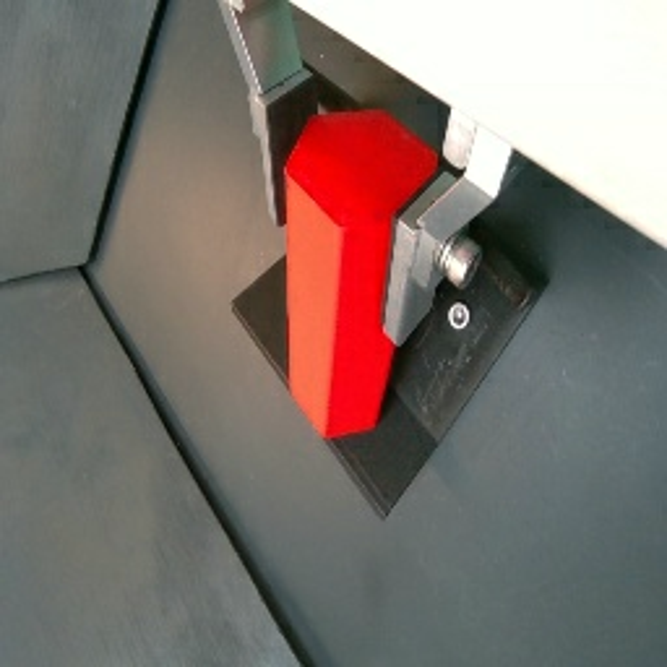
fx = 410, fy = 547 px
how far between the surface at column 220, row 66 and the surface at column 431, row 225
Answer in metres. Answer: Approximately 0.221m.
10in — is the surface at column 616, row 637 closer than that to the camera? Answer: Yes.
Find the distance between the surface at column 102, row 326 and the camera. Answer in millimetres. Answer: 346mm from the camera.
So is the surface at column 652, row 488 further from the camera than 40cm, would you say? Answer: No.
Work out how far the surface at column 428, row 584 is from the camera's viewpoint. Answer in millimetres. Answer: Roughly 220mm from the viewpoint.
